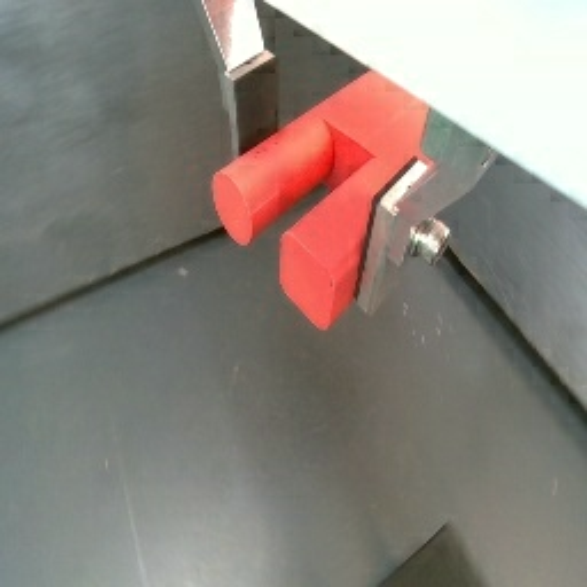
<question>What depth would a depth sensor at the camera report for the point at [28, 90]? I need it in meters. Number only.</question>
<answer>0.226</answer>
<question>Tell which is farther away: the point at [512, 209] or the point at [484, 448].</question>
<answer>point at [512, 209]</answer>
<question>the depth at the point at [340, 299]? I need it in meters. Number only.</question>
<answer>0.130</answer>
<question>distance from camera to the point at [301, 92]? I need it in meters. Number only.</question>
<answer>0.289</answer>
<question>distance camera the point at [501, 544]
I need it in meters. Number only.</question>
<answer>0.185</answer>
<question>From this vantage point, how far off is the point at [223, 462]? I need it in meters. Number only.</question>
<answer>0.203</answer>
